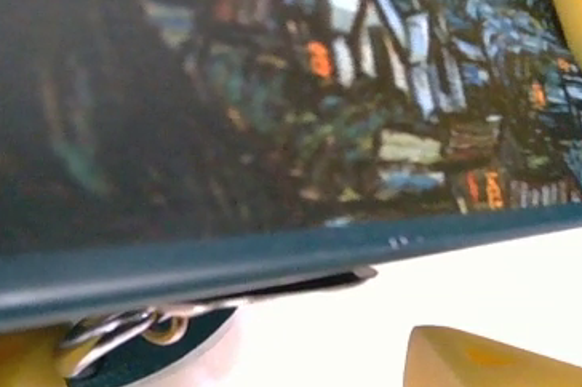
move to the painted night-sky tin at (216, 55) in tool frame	Left by 0.2 centimeters / up by 5.7 centimeters / back by 2.7 centimeters.
